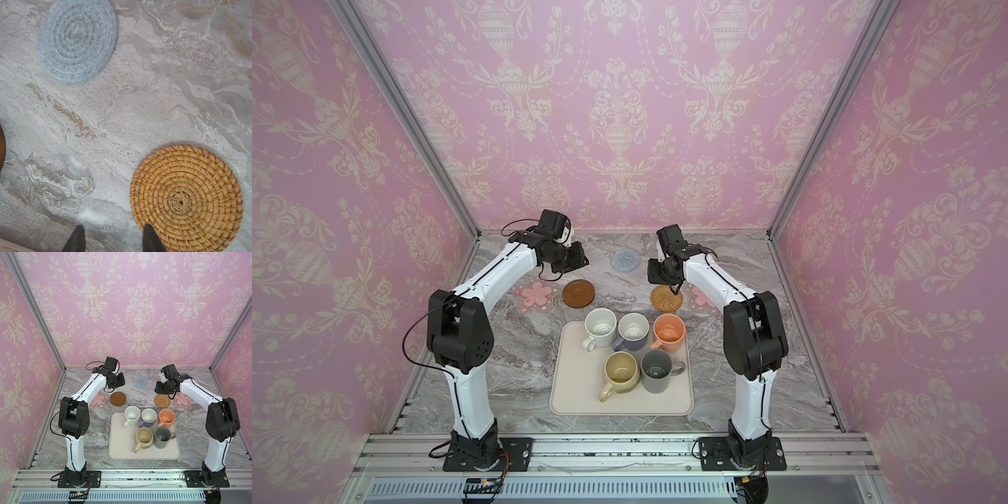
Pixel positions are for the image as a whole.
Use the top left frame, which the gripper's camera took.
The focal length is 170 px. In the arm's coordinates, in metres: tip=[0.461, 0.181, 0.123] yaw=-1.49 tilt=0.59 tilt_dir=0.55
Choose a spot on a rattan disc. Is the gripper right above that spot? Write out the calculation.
Rattan disc: pixel (186, 201)
Spot straight below the gripper: (137, 189)
Gap right in the image ~ 0.050 m
Gap up in the image ~ -0.008 m
Image right, in the arm's axes = (cos(yaw), sin(yaw)) = (cos(-1.49), sin(-1.49)) = (0.081, -0.997)
Image up, in the arm's axes = (-sin(yaw), cos(yaw)) = (0.997, 0.081)
Move = gap right * image right + gap up * image up = 0.050 * (0.081, -0.997) + (-0.008) * (0.997, 0.081) = (-0.004, -0.050) m
Goal = tip + move = (0.461, 0.181) + (-0.004, -0.050) = (0.457, 0.131) m
Distance to move = sqrt((-0.004)**2 + (-0.050)**2) = 0.050 m
Lined up (within 0.02 m)? 0.050 >= 0.02, so no
